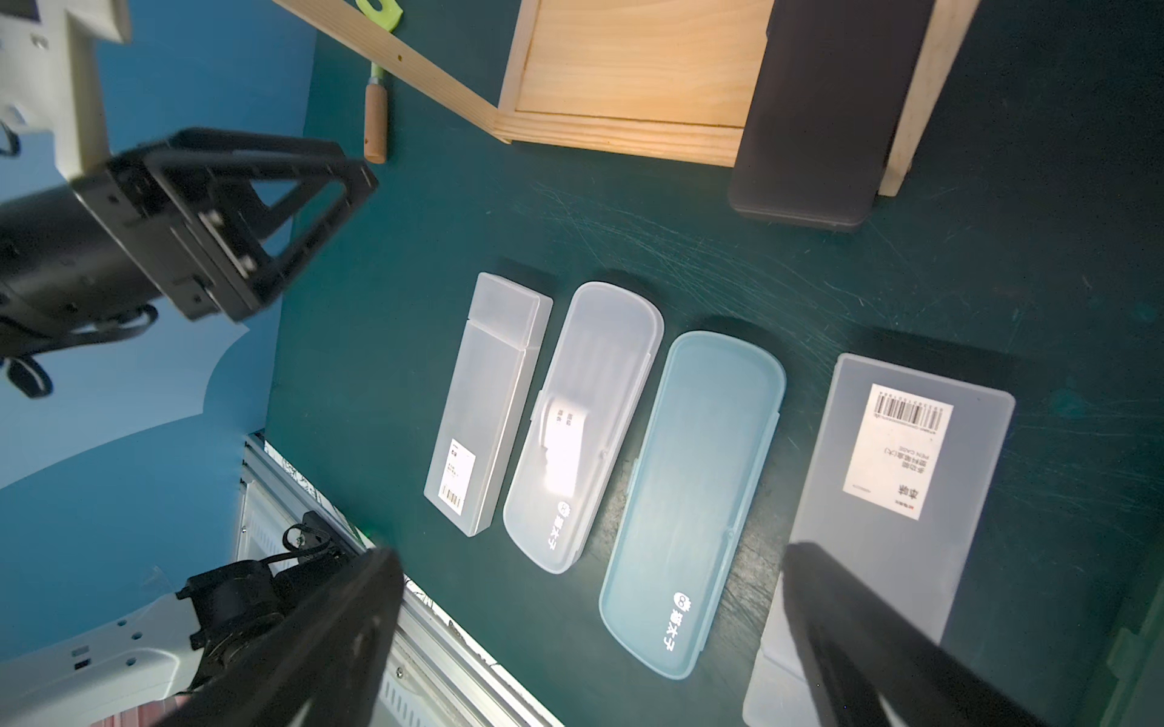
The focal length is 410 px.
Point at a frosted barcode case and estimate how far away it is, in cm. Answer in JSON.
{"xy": [507, 322], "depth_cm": 35.3}
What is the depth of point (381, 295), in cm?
48.0
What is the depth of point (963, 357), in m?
0.21
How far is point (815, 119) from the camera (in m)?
0.21
